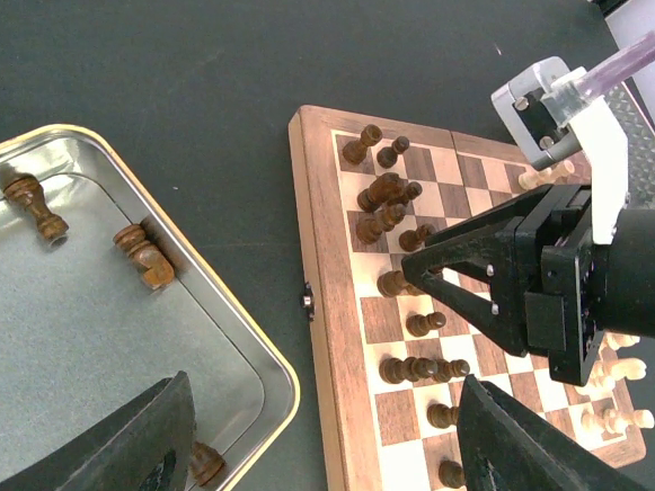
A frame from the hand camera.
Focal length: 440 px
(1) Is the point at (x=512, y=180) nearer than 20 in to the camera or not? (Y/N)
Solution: Y.
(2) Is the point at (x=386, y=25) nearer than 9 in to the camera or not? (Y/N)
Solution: N.
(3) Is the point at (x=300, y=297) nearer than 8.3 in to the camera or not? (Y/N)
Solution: N.
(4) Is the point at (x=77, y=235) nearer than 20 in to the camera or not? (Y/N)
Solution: Y.
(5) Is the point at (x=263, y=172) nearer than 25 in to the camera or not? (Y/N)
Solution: Y.
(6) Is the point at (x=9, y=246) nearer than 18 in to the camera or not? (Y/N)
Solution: Y.
